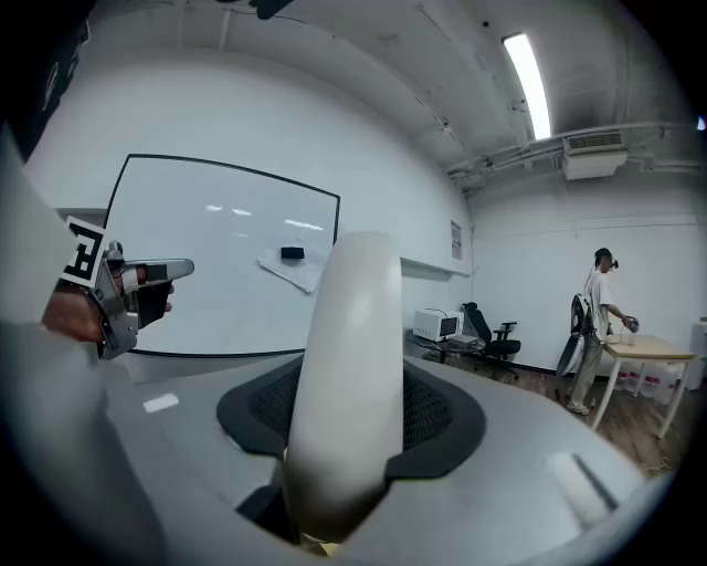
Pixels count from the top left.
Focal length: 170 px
<question>Find the depth of the spot at pixel (390, 223). Report lengths in millimeters. Answer in JSON.</question>
<answer>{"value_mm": 1432}</answer>
<question>Find the depth of the spot at pixel (484, 365). Report lengths in millimeters. Answer in JSON.</question>
<answer>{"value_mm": 2090}</answer>
<question>Find the depth of the spot at pixel (307, 405). Report lengths in millimeters. Answer in JSON.</question>
<answer>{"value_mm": 73}</answer>
<question>Find the depth of the spot at pixel (348, 197). Report lengths in millimeters. Answer in JSON.</question>
<answer>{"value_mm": 1187}</answer>
